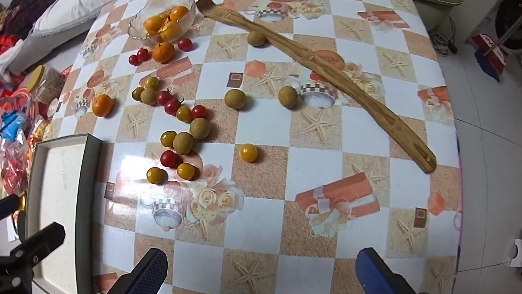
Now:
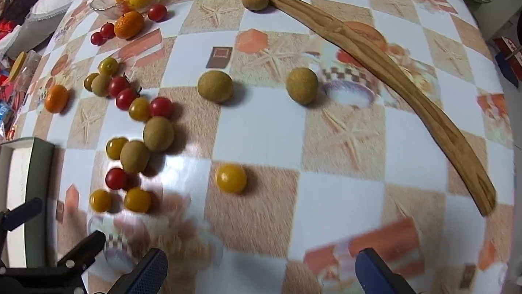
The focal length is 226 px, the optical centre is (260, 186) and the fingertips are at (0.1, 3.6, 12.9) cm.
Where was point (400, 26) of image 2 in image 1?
[357, 48]
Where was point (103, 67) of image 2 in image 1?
[149, 83]
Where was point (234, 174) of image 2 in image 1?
[250, 150]
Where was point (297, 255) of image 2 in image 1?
[291, 198]
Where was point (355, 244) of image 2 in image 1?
[327, 190]
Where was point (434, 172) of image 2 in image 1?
[379, 144]
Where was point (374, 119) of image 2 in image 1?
[334, 114]
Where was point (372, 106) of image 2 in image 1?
[332, 106]
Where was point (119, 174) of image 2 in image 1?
[171, 155]
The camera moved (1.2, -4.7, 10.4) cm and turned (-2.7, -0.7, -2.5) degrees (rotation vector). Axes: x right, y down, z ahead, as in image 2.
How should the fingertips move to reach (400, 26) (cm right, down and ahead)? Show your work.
Match in image 1: (357, 48)
Lens distortion: too large to triangulate
Estimated depth ≈ 15.9 cm
Right of the camera ≈ 15.0 cm
Down from the camera ≈ -17.1 cm
Offset = (right, down, depth) − fingertips = (15.0, -17.1, 15.9) − (0.1, 3.6, 12.9) = (14.9, -20.7, 3.0) cm
If I closed now, would that point be between the fingertips? no
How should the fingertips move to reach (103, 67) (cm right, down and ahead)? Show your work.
Match in image 1: (149, 83)
Lens distortion: too large to triangulate
Estimated depth ≈ 17.3 cm
Right of the camera ≈ -16.9 cm
Down from the camera ≈ -12.7 cm
Offset = (right, down, depth) − fingertips = (-16.9, -12.7, 17.3) − (0.1, 3.6, 12.9) = (-17.0, -16.3, 4.4) cm
If I closed now, would that point be between the fingertips? no
